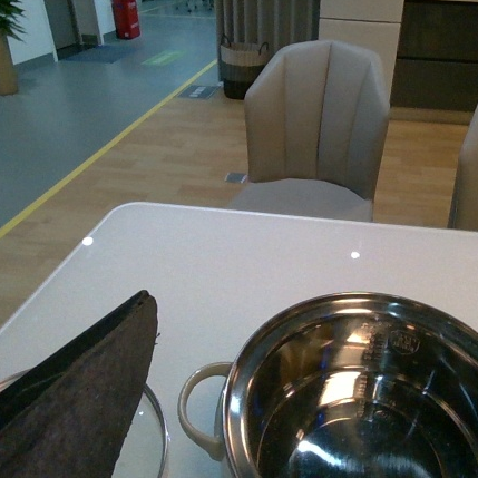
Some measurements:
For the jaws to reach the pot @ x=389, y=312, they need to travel 76 mm to the right, 210 mm down and 231 mm forward.
